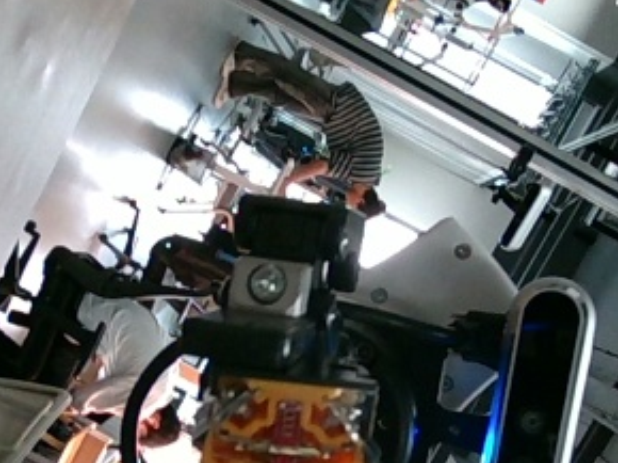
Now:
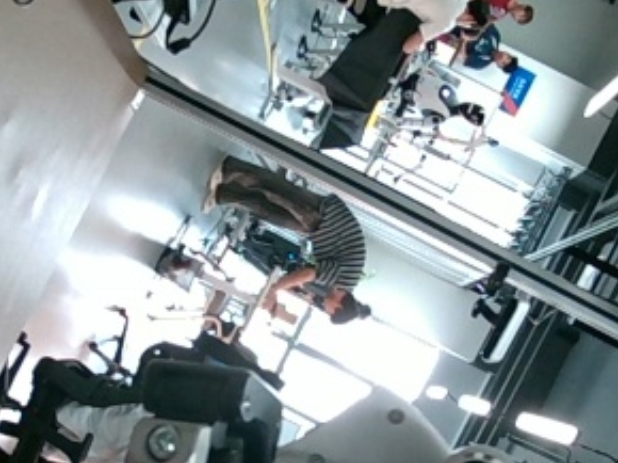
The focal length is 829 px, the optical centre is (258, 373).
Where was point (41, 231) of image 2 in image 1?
[50, 106]
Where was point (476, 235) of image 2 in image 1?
[499, 120]
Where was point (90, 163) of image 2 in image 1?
[100, 34]
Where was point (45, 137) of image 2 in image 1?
[53, 3]
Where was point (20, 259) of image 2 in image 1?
[29, 135]
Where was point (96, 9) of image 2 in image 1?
out of view
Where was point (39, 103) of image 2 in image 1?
out of view
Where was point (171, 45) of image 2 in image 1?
out of view
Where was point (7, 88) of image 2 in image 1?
out of view
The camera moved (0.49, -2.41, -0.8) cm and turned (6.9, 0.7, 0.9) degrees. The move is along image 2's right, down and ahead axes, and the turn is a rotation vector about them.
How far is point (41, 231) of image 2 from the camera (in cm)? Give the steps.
Same point in image 1: (50, 106)
Lens distortion: small
Without the rotation = (50, 106) rotated by (-6.9, -0.7, -0.9) degrees = (42, 215)
Shift in y = 215 - 231 = -16 px
Pixels from centre = 215 - 373 = -158 px
Depth = (focal length * move down - pixels from centre * move ahead) / shift = (829 * (-2.41) - (-158) * (-0.8)) / (-16) = (-1997.89 - 126.4) / (-16) = -2124.29 / (-16) = 132.8 cm
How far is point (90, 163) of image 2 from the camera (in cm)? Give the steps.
Same point in image 1: (100, 34)
Lens distortion: small
Without the rotation = (100, 34) rotated by (-6.9, -0.7, -0.9) degrees = (92, 147)
Shift in y = 147 - 163 = -16 px
Pixels from centre = 147 - 373 = -226 px
Depth = (focal length * move down - pixels from centre * move ahead) / shift = (829 * (-2.41) - (-226) * (-0.8)) / (-16) = (-1997.89 - 180.8) / (-16) = -2178.69 / (-16) = 136.2 cm
